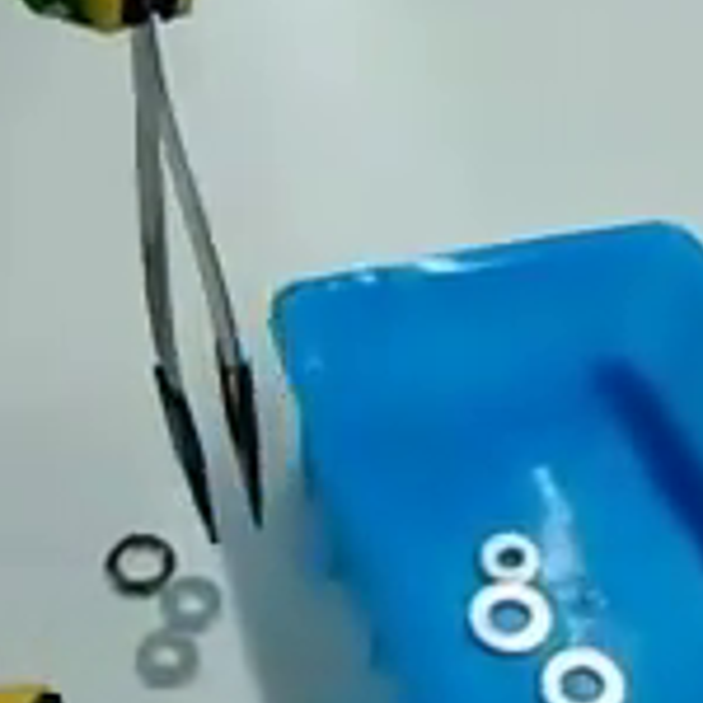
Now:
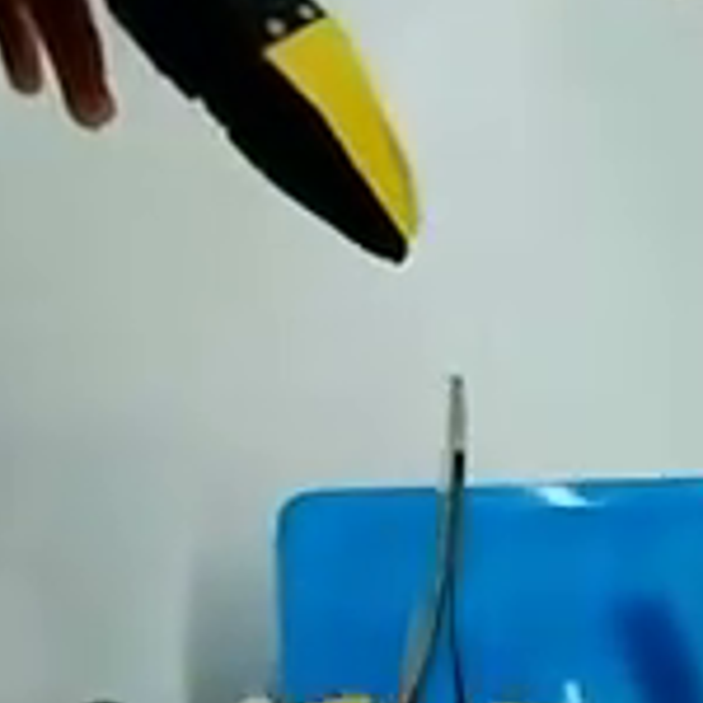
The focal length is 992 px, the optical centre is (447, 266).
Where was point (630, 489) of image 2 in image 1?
[569, 243]
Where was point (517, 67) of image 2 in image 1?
out of view
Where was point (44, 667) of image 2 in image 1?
[69, 516]
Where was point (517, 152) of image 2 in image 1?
[404, 23]
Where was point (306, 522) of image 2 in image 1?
[295, 312]
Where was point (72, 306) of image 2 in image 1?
[23, 213]
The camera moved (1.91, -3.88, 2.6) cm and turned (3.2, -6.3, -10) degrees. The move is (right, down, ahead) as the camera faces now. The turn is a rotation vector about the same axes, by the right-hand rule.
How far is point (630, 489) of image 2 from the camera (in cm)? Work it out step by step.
Match in image 1: (569, 243)
Lens distortion: too large to triangulate
Depth ~ 24.5 cm
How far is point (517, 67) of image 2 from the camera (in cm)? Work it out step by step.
Match in image 1: out of view, so can't triangulate
Depth ~ 57.0 cm
